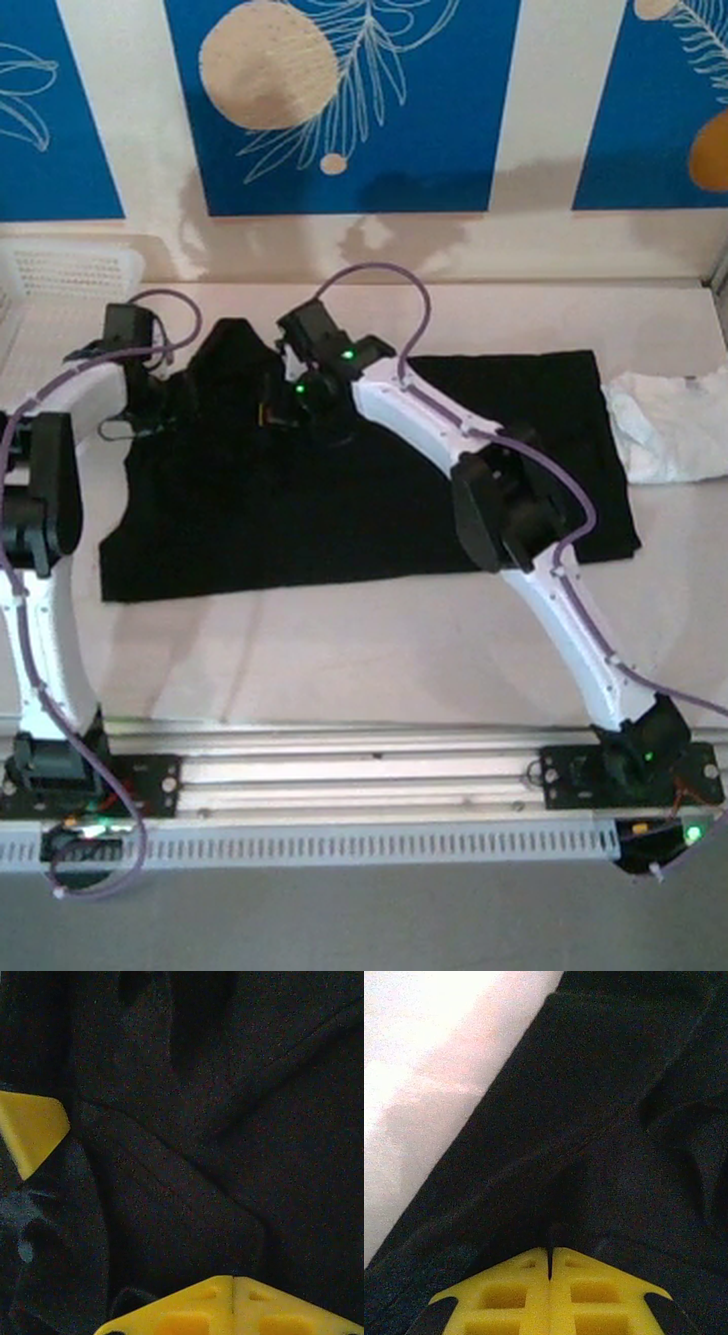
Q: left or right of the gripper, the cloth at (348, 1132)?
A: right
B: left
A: A
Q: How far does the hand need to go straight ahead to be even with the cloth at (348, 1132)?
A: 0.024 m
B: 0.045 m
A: A
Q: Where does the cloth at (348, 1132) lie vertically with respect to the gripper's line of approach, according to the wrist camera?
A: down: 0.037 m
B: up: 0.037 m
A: B
